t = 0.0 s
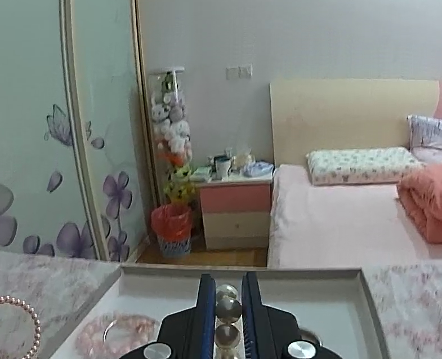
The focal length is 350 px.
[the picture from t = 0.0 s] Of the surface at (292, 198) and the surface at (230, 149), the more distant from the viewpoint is the surface at (230, 149).
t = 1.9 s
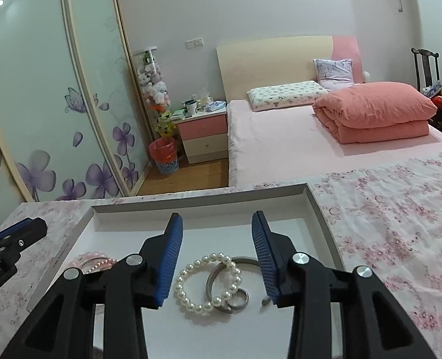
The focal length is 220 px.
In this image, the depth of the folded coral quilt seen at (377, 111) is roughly 0.83 meters.
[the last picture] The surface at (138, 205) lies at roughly 0.30 meters from the camera.
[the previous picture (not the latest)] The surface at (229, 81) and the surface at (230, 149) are 0.47 meters apart.
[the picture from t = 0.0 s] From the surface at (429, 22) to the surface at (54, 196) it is 2.52 meters.
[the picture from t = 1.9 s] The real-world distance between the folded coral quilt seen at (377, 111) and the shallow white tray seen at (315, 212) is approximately 0.96 meters.
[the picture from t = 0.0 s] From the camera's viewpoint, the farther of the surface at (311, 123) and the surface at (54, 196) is the surface at (311, 123).
